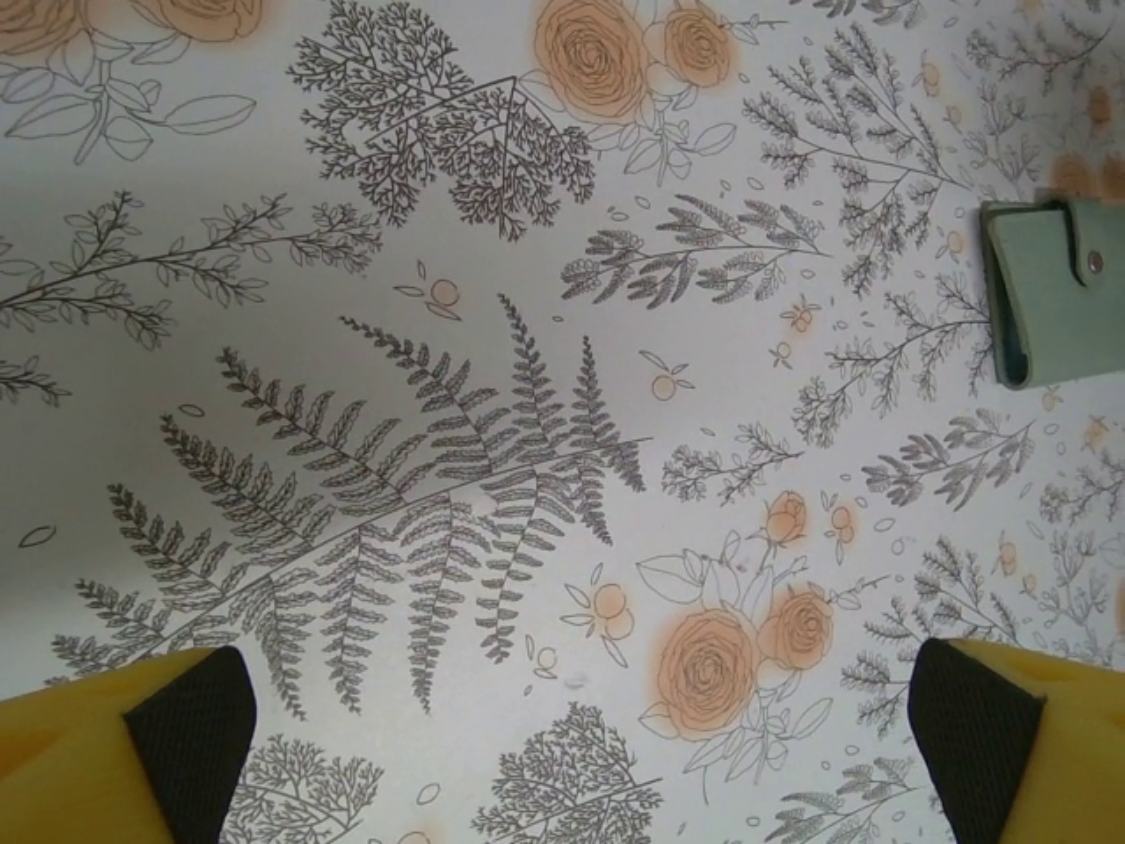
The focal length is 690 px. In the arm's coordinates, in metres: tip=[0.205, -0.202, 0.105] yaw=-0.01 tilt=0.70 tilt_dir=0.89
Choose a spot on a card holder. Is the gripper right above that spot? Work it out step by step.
Card holder: at (1055, 291)
Going straight down, the gripper lands at: (410, 585)
Error right in the image ≈ 0.276 m
Error up in the image ≈ 0.106 m
Image right, in the arm's axes = (cos(yaw), sin(yaw)) = (cos(-0.01), sin(-0.01)) = (1.000, -0.010)
Image up, in the arm's axes = (-sin(yaw), cos(yaw)) = (0.010, 1.000)
Move = error right · image right + error up · image up = 0.276 · (1.000, -0.010) + 0.106 · (0.010, 1.000) = (0.277, 0.103) m
Goal = tip + move = (0.205, -0.202) + (0.277, 0.103) = (0.482, -0.099) m
Distance to move = √(0.277² + 0.103²) = 0.296 m
Lined up (within 0.02 m)? 0.296 ≥ 0.02, so no
